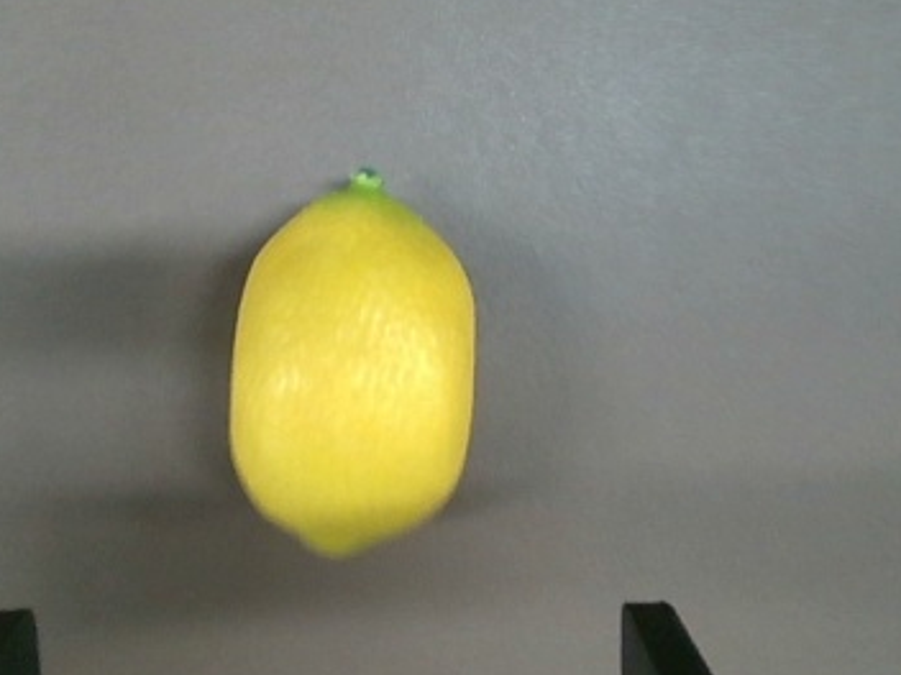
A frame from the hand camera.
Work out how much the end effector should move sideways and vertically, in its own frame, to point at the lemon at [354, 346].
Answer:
Shift 0.1 inches to the right and 1.4 inches up.
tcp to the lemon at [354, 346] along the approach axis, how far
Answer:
It's 2.2 inches.
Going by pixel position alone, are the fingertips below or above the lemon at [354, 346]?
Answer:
In the picture, the fingertips are below the lemon at [354, 346].
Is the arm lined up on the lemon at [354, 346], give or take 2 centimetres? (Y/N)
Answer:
N
